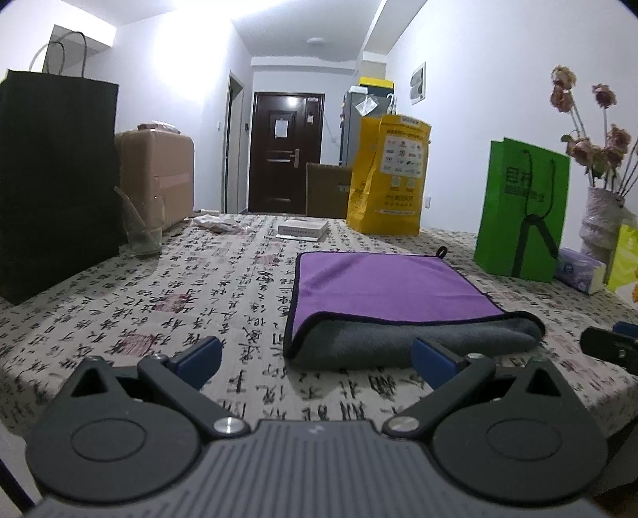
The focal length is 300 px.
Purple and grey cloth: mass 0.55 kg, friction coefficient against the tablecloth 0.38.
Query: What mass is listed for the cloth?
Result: The cloth's mass is listed as 0.55 kg.
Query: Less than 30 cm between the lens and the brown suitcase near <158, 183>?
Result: no
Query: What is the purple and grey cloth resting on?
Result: It's lying on the table covered with a printed tablecloth.
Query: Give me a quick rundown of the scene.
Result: It's an indoor room with white walls and a dark door at the far end, seen across a table with a patterned cover. A folded purple and grey cloth sits in the middle, with shopping bags, a case and a vase of flowers around it. The black gripper is in the foreground.
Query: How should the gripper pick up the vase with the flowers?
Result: Grip the vase body gently, keep it upright, avoid the blooms.
